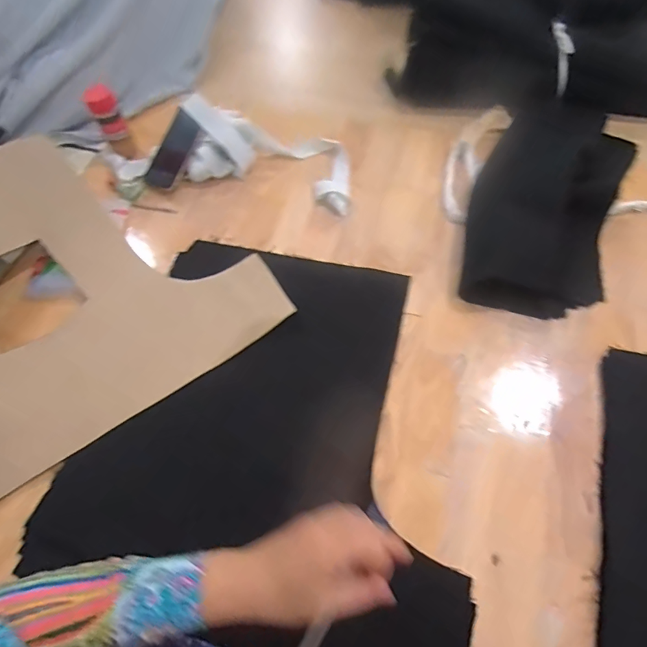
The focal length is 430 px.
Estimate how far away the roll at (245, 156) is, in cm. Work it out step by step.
Edge pixels: (193, 150), (350, 187)
Actual span ≈ 25.2 cm
Apparent span = √((350 - 193)² + (187 - 150)²) = 161 px
Distance from the camera = focal length · actual span / apparent span = 430 · 25.2 / 161 = 67.3 cm
